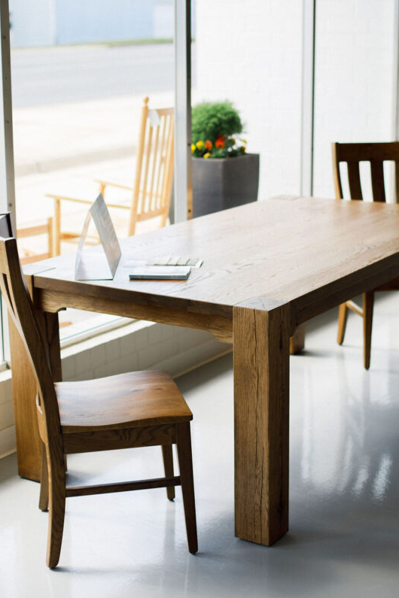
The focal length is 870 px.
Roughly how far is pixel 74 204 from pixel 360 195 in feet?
4.49

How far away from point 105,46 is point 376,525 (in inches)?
92.0

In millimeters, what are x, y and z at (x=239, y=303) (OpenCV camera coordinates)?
(112, 12, 2413)

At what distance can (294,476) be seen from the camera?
305 cm

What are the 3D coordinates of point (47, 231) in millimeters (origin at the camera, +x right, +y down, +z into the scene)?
(-658, -294, 3785)

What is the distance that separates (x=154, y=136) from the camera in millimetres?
4076

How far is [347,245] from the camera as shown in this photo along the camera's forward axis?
306 cm

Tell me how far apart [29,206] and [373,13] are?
285 centimetres

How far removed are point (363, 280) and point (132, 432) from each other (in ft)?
2.97

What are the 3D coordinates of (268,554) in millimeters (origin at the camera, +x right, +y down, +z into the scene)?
(202, 749, 2558)

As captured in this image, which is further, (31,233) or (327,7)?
(327,7)

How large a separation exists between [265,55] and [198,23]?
0.49 meters

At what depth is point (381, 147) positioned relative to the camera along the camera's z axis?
4.22m

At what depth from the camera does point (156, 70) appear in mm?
4011

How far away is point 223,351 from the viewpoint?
4.33 metres

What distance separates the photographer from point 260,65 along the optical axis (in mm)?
4749

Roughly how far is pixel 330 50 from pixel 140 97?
158 cm

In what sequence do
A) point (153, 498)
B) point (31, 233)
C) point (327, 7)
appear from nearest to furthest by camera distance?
point (153, 498) → point (31, 233) → point (327, 7)

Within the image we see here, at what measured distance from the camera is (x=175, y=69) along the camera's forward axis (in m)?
3.99

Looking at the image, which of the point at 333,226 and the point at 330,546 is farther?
the point at 333,226

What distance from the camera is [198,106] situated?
14.4ft

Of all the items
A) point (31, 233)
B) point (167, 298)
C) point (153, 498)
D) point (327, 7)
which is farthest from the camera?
point (327, 7)
